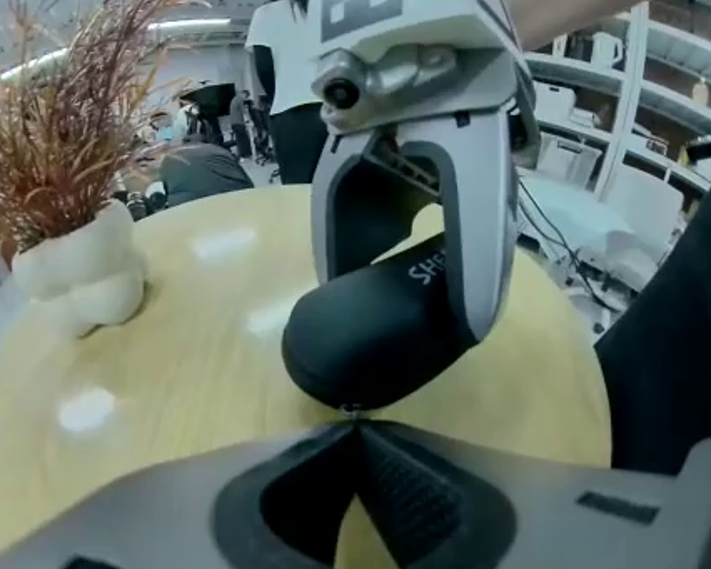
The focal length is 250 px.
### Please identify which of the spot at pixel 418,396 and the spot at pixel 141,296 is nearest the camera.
The spot at pixel 418,396

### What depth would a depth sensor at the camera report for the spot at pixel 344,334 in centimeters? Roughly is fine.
11 centimeters

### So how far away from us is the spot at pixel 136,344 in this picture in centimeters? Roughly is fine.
14 centimeters

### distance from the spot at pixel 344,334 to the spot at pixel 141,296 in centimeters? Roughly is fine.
18 centimeters

